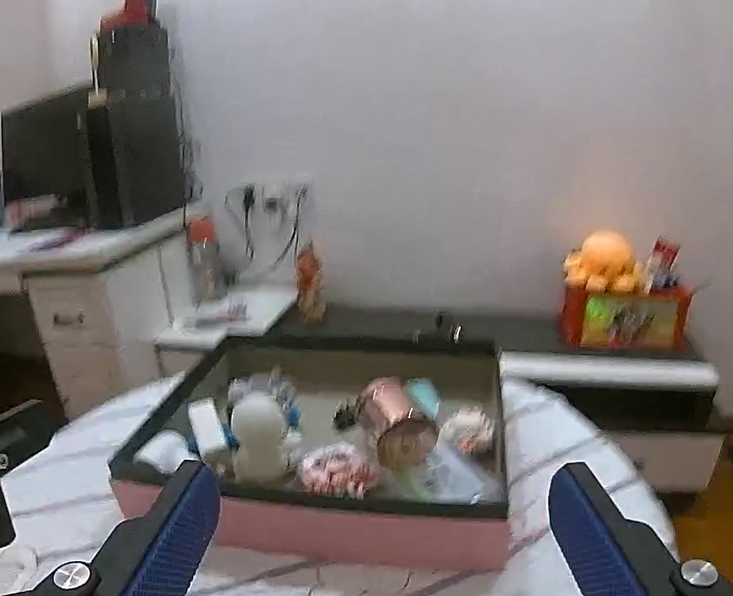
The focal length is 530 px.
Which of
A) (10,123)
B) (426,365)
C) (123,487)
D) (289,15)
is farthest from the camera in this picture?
(10,123)

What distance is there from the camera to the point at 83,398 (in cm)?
131.1

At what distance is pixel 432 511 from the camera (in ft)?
0.944

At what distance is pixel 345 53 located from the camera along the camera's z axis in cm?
136.0

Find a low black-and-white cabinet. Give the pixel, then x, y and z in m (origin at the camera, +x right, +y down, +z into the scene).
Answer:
[604, 364], at (0.575, 0.155, 1.171)

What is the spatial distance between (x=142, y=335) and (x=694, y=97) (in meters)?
1.640

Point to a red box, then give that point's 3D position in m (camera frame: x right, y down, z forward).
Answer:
(626, 305), at (0.649, 0.010, 1.205)

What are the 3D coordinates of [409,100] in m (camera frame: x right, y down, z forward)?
(0.113, -0.544, 1.369)

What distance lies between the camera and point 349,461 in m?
0.378

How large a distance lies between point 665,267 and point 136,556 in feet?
4.934

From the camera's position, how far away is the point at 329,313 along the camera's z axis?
154.8 cm

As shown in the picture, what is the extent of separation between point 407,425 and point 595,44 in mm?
1288

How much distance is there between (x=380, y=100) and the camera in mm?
1388

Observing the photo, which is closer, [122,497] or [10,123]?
[122,497]

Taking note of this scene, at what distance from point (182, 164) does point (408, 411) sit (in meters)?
1.422

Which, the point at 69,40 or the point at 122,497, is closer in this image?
the point at 122,497

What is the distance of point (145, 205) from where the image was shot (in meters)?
1.374

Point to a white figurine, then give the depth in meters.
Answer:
(260, 432), 0.378 meters

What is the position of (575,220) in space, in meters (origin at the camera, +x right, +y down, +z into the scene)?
(0.579, -0.223, 1.372)

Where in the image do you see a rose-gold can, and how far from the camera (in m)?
(400, 424), 0.340 m

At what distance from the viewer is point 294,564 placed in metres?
0.312
